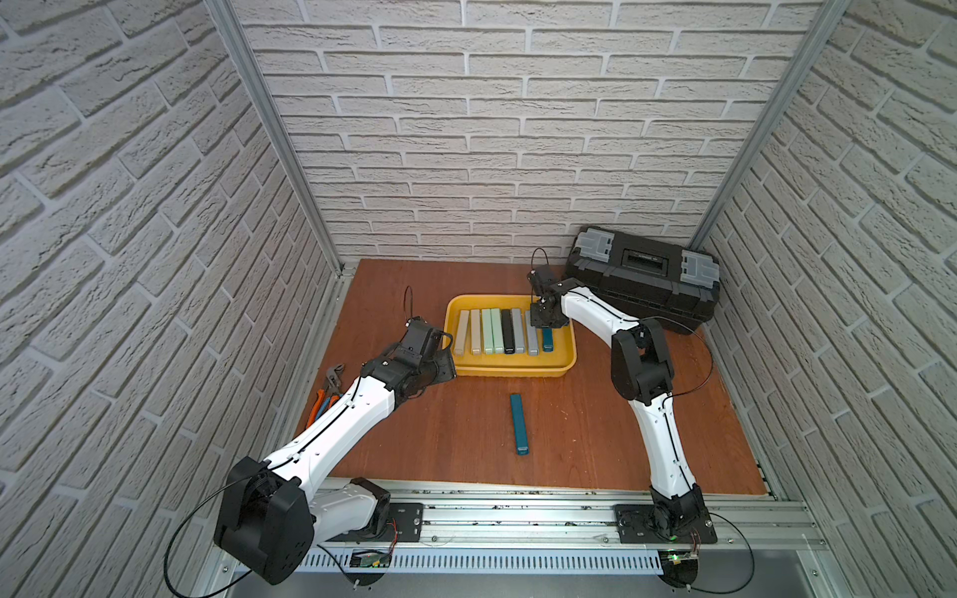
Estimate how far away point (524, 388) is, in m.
0.96
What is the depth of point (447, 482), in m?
0.81
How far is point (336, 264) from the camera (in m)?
1.24
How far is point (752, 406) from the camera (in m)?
0.93
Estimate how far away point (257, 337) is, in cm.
85.0
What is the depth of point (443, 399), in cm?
93.2
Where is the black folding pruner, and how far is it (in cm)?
(506, 317), 106.2 cm
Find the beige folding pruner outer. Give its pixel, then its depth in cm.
(463, 319), 105.7 cm
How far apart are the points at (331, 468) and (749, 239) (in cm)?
107.2
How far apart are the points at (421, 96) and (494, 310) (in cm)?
58.0
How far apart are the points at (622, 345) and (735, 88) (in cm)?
70.0
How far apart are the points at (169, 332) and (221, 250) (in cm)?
19.2
